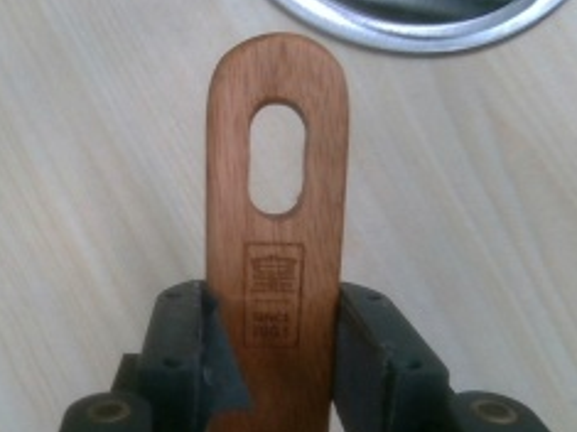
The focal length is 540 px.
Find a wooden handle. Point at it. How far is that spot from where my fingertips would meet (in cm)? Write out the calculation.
Where the fingertips would meet: at (259, 318), depth ≈ 11.2 cm
Wooden handle: at (273, 254), depth ≈ 9.1 cm
Forward = object depth - fingertip depth = 9.1 - 11.2 = -2.1 cm
Right of the fingertips ≈ 0.1 cm
Down from the fingertips ≈ -1.2 cm
Total distance = sqrt(forward^2 + right^2 + down^2) = sqrt((-2.1)^2 + 0.1^2 + (-1.2)^2) = 2.4 cm
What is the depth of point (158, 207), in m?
0.176
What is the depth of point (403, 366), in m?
0.073
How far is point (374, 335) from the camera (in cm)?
8.1
